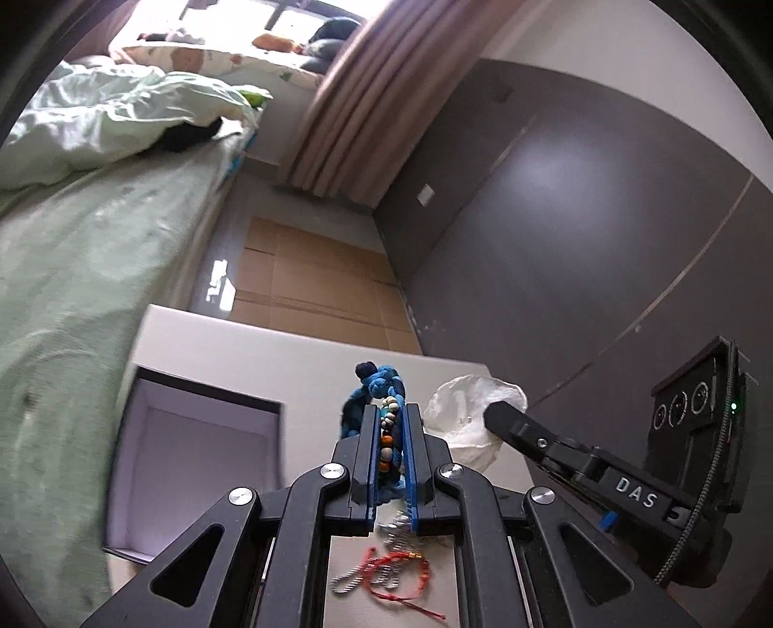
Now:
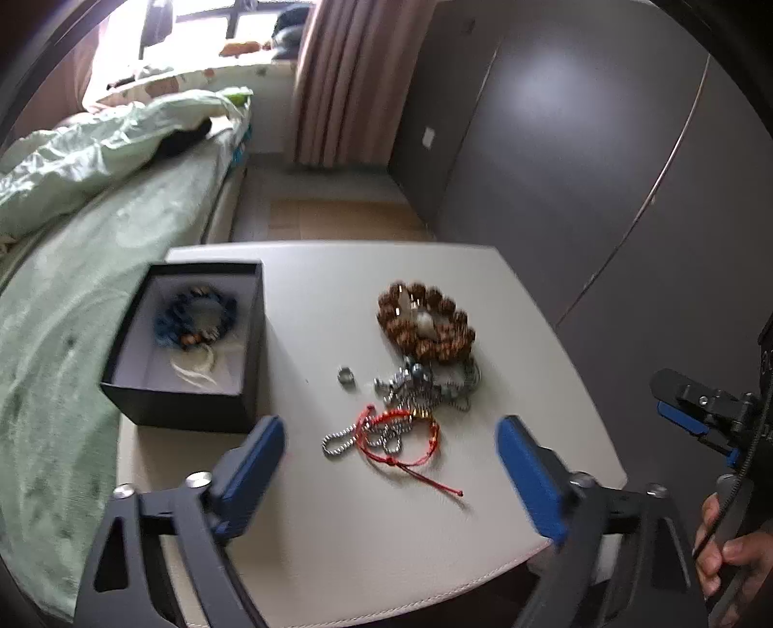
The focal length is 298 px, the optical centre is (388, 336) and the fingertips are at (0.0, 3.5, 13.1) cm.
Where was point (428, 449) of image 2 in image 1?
[419, 584]
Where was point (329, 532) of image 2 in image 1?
out of view
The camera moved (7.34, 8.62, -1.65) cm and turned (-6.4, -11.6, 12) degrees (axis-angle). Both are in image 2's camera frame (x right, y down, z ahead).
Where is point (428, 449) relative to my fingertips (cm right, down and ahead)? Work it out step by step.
In image 1: (419, 584)
Lens distortion: too large to triangulate
Estimated depth ≈ 20.7 cm
Right of the camera ≈ 2.9 cm
Down from the camera ≈ 8.3 cm
Offset = (right, down, depth) - fingertips = (2.9, 8.3, 20.7) - (0.0, 3.5, 13.1) = (2.9, 4.8, 7.6) cm
Would closing now pinch that exact spot? no
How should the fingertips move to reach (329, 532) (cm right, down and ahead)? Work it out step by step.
In image 1: out of view, so can't triangulate
Estimated depth ≈ 15.3 cm
Right of the camera ≈ -3.7 cm
Down from the camera ≈ 12.1 cm
Offset = (right, down, depth) - fingertips = (-3.7, 12.1, 15.3) - (0.0, 3.5, 13.1) = (-3.7, 8.6, 2.2) cm
Would closing now pinch that exact spot? no
